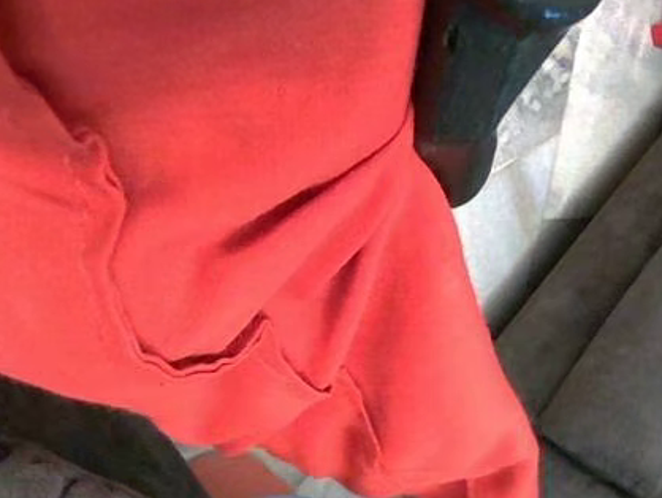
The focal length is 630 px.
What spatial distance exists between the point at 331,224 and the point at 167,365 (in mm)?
31

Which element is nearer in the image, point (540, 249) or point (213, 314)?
point (213, 314)

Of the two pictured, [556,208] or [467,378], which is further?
[556,208]

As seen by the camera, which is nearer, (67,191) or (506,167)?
(67,191)

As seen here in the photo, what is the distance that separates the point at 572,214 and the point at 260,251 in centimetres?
109.4

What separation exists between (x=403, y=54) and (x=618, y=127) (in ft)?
3.75

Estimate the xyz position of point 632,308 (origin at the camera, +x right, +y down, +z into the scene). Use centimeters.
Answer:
(39.7, 7.8, 80.6)

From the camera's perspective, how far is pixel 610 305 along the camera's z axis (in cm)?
85.5

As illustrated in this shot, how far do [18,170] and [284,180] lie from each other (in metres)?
0.03

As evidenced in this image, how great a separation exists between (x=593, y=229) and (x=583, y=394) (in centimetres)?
29.3

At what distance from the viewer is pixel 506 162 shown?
949 mm

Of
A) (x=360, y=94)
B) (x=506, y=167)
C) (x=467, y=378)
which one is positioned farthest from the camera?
(x=506, y=167)

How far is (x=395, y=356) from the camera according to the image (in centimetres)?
10.4

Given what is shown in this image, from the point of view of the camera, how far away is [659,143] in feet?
3.24

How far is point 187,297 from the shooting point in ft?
0.26

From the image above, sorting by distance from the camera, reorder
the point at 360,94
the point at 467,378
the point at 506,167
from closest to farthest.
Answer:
the point at 360,94
the point at 467,378
the point at 506,167

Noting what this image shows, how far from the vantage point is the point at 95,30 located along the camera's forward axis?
63 millimetres

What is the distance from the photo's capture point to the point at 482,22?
58 millimetres

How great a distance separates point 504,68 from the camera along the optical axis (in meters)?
0.06

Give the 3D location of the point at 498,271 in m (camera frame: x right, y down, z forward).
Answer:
(0.274, 0.037, 1.020)

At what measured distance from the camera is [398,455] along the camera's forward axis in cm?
13.2

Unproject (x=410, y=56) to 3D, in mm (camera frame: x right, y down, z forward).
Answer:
(8, -20, 63)

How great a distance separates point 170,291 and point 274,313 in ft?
0.06
